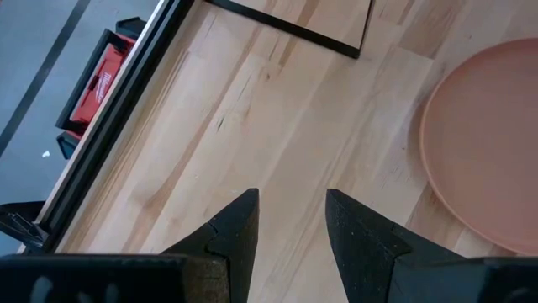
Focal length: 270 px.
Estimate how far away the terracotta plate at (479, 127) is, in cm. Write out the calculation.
Actual size: about 16.4 cm
Opposite edges: (479, 53), (479, 233)
Size in pixels = 233 - 53 = 180 px
Depth = focal length * actual size / size in pixels = 270 * 16.4 / 180 = 24.6 cm
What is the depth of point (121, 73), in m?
0.312
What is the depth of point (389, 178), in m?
0.261
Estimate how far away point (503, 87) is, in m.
0.253
